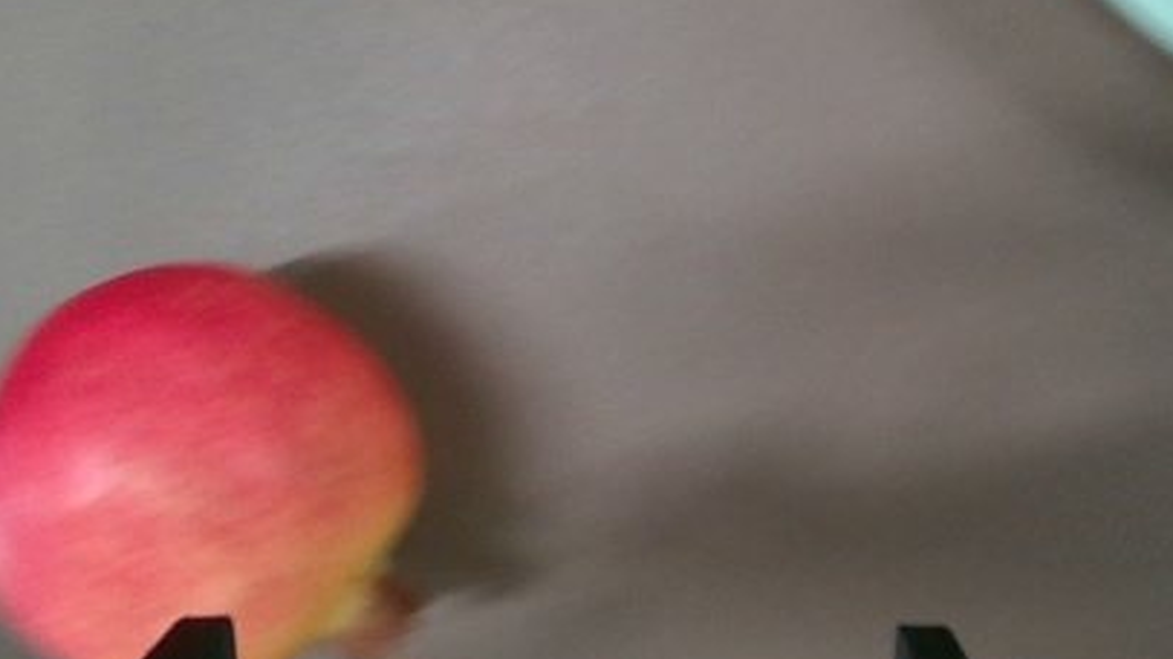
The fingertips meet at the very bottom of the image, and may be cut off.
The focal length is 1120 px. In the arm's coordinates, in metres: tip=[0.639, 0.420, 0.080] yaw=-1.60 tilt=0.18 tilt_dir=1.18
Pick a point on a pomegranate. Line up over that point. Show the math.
Pomegranate: at (192, 466)
Spot straight below the gripper: (661, 489)
Gap right in the picture ~ -0.072 m
Gap up in the picture ~ 0.021 m
Picture right, in the arm's axes = (cos(yaw), sin(yaw)) = (cos(-1.60), sin(-1.60)) = (-0.029, -1.000)
Picture up, in the arm's axes = (-sin(yaw), cos(yaw)) = (1.000, -0.029)
Move = gap right * picture right + gap up * picture up = -0.072 * (-0.029, -1.000) + 0.021 * (1.000, -0.029) = (0.023, 0.071) m
New position = tip + move = (0.639, 0.420) + (0.023, 0.071) = (0.662, 0.491) m
Distance to move = sqrt(0.023**2 + 0.071**2) = 0.075 m
Lined up before moving (within 0.02 m)? 0.075 >= 0.02, so no
